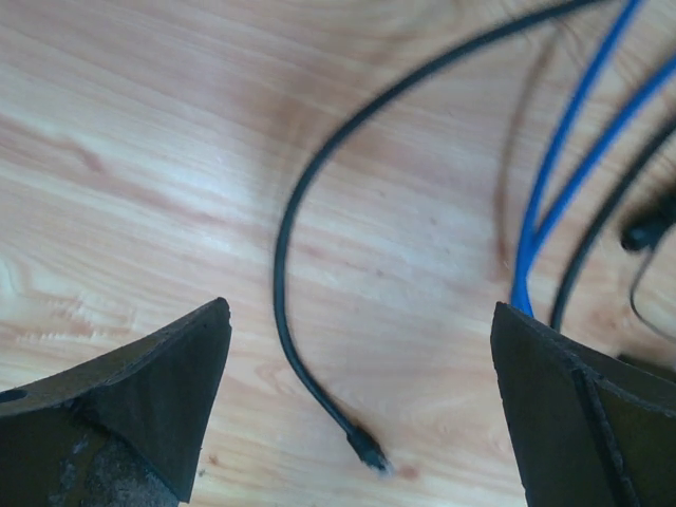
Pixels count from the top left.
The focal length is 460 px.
Compute the depth of the surface at (149, 286) in camera coordinates. I need it in millimetres. -> 243 millimetres
Taking the surface at (368, 204) as the reference, how far behind it is the surface at (379, 337) in depth, in millimetres? -> 35 millimetres
Guess how far the surface at (97, 282) is from the lens. I need it in millimetres. -> 241 millimetres
Quick one: depth of the surface at (615, 230), in millimetres? -> 241 millimetres
Of the two, the surface at (302, 409) and the surface at (583, 152), which one is farther back? -> The surface at (302, 409)
